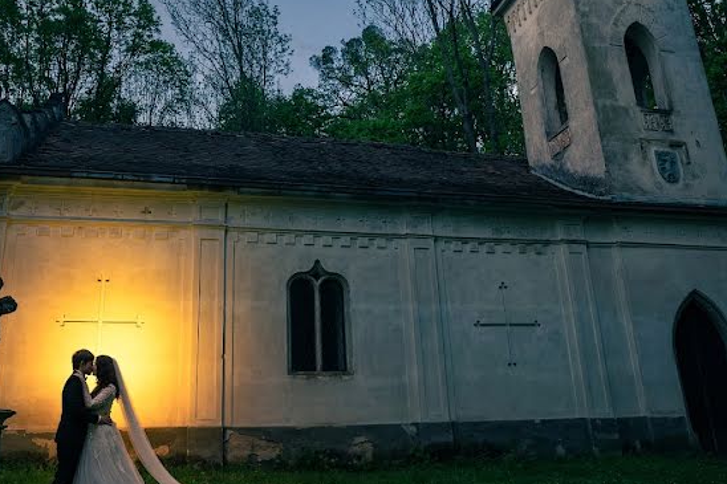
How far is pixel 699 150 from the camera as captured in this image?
1722cm

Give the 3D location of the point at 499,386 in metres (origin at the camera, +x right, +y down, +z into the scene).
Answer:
(2.74, 2.94, 13.85)

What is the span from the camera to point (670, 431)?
1457 cm

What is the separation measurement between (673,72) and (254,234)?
12.1m

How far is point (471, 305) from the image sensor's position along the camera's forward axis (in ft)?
46.3

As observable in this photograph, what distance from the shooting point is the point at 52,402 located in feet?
36.3

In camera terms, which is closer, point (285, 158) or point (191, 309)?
point (191, 309)

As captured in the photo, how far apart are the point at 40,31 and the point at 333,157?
18664 mm

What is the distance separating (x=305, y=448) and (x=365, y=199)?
5.05m

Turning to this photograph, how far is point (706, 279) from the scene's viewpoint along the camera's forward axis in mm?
15969

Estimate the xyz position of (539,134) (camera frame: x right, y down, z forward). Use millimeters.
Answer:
(4842, -3012, 18566)

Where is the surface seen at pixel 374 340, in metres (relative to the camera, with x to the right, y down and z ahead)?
(0.20, 1.95, 13.27)

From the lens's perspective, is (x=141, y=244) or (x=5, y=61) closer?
(x=141, y=244)

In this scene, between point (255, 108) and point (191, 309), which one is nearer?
point (191, 309)

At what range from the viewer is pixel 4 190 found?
11.6 metres

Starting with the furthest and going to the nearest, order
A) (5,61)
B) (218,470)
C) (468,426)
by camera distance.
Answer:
(5,61), (468,426), (218,470)

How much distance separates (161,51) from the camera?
2947cm

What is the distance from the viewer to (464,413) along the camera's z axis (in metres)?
13.4

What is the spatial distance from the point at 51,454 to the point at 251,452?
11.2ft

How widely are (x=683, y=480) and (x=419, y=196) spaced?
672 centimetres

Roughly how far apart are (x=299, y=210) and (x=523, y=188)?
583 cm

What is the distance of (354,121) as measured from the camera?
31.0 m

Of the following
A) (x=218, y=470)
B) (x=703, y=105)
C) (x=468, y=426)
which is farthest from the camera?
(x=703, y=105)
